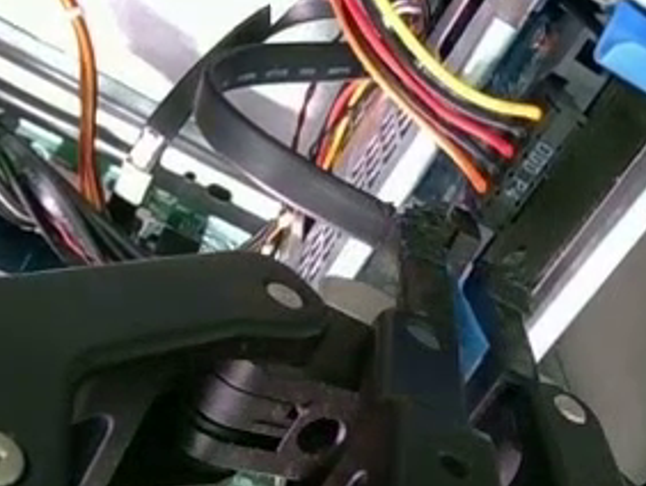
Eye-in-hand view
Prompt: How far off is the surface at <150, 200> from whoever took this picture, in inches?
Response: around 13 in

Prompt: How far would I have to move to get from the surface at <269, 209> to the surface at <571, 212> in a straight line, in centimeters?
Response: around 17 cm

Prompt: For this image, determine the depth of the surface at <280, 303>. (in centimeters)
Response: around 11 cm

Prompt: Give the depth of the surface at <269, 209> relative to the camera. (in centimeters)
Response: around 32 cm

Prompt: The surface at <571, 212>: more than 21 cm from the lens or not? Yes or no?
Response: no

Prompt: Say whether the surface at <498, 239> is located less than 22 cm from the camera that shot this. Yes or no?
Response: yes

